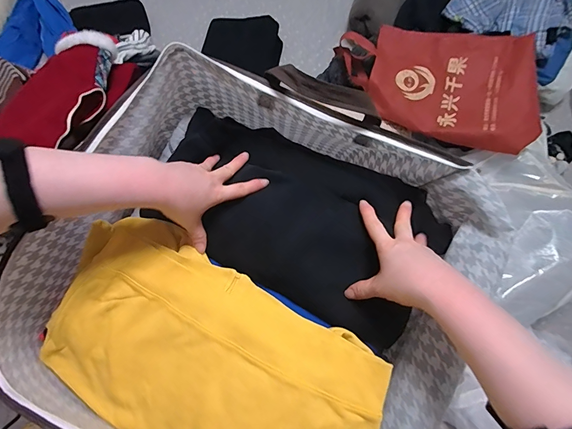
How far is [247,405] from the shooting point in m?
0.352

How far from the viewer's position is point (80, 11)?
108.4cm

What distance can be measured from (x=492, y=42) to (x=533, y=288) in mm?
635

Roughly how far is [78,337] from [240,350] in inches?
8.17

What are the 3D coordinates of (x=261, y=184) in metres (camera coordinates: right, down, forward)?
(-0.036, -0.042, 0.462)

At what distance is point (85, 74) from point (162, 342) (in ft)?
1.614

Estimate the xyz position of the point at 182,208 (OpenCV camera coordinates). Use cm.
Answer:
(-12.1, -0.7, 37.5)

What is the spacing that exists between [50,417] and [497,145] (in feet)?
3.390

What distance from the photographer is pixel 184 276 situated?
16.19 inches

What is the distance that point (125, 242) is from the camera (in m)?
0.406

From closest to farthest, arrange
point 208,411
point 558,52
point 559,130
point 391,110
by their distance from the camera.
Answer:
point 208,411, point 391,110, point 558,52, point 559,130

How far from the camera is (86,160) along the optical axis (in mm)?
299

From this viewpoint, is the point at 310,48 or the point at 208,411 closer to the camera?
the point at 208,411

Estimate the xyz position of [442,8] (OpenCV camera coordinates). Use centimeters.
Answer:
(46.4, -62.4, 106.1)

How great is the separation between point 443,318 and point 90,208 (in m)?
0.337

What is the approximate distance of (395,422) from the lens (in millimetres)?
371

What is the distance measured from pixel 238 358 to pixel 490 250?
12.33 inches

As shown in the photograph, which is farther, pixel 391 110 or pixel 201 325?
pixel 391 110

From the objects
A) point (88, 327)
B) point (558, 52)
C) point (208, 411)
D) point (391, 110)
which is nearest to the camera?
point (208, 411)

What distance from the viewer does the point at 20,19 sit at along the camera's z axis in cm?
103.7

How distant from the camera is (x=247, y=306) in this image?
15.80 inches

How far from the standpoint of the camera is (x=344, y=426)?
0.345 m
